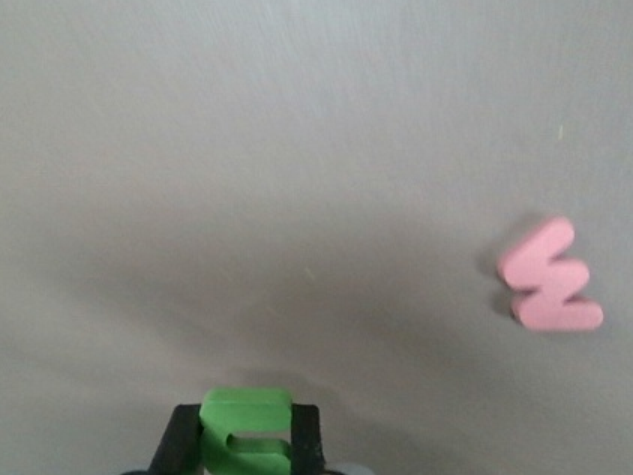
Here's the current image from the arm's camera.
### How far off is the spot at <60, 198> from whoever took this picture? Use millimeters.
181 mm

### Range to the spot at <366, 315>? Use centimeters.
18.7 cm

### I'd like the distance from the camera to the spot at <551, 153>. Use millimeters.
177 mm

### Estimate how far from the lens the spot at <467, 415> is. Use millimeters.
193 mm

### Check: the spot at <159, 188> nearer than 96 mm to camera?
no

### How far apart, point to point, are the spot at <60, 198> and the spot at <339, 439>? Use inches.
4.7 in

